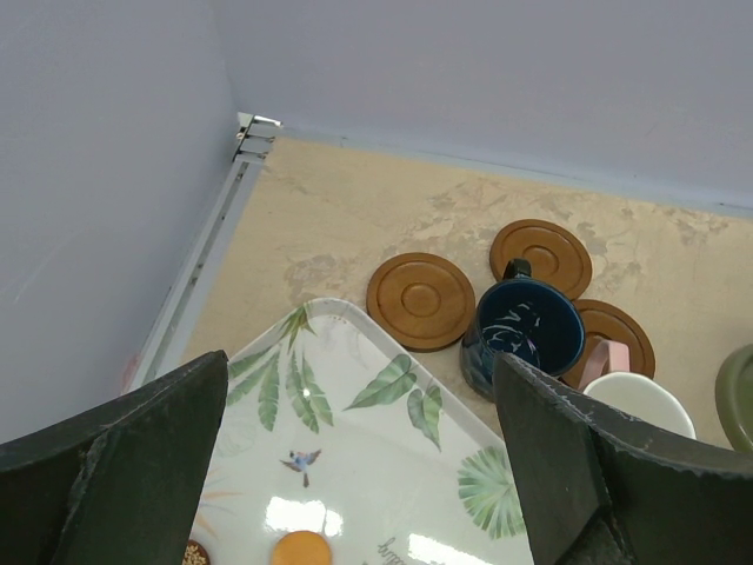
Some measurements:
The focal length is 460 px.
Prompt: Suppose the image were accidentally flipped left-to-right. On which side of centre would the navy cup then be, right or left?
Response: Left

Prompt: Does the navy cup fall inside the right half of the frame?
Response: Yes

